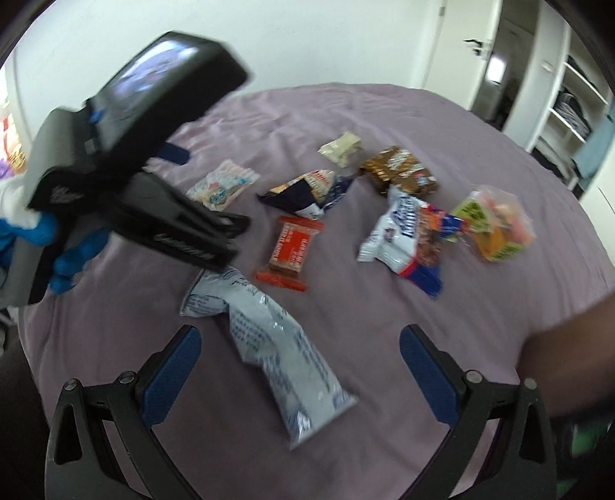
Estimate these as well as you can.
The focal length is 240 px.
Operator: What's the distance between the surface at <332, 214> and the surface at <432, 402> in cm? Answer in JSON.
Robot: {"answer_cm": 15.5}
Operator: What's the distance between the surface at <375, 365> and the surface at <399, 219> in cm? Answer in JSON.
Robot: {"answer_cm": 10.6}
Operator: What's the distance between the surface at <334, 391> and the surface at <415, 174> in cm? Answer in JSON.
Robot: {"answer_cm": 22.3}
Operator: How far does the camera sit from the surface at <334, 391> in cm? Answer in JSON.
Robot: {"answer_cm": 10.2}
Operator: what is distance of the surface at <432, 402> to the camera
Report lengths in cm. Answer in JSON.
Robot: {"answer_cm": 6.6}
